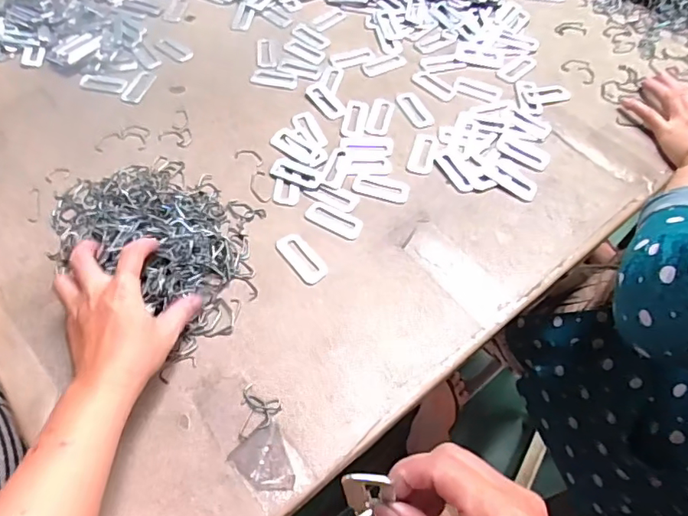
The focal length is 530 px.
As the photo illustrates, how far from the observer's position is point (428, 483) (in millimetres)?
266

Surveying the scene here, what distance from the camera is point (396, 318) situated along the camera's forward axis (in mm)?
493

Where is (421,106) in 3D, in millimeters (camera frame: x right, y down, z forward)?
(93, -184, 651)

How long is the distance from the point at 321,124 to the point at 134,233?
25.8 cm

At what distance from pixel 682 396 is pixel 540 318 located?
181 mm

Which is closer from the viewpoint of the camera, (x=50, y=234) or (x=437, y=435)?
(x=50, y=234)

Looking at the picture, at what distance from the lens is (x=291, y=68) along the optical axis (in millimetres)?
680

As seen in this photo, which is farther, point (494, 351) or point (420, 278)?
point (494, 351)

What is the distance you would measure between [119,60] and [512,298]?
564 millimetres

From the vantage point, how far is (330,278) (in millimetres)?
513

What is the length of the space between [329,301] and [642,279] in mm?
255

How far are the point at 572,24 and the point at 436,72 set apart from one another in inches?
8.96

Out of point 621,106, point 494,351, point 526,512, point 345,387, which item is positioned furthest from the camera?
point 494,351

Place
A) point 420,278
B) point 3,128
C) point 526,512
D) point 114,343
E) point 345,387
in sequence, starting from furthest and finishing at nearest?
point 3,128, point 420,278, point 345,387, point 114,343, point 526,512

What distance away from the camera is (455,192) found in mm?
582

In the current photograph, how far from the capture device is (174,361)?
45.7cm

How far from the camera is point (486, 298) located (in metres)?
0.512

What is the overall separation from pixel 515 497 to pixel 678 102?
567 mm

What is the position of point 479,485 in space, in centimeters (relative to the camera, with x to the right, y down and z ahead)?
(6.4, 10.9, 25.8)

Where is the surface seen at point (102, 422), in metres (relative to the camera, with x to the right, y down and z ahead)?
(-0.169, 0.116, 0.357)

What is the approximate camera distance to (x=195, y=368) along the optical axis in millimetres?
456

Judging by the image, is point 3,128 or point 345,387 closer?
point 345,387

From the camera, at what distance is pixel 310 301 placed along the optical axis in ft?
1.641
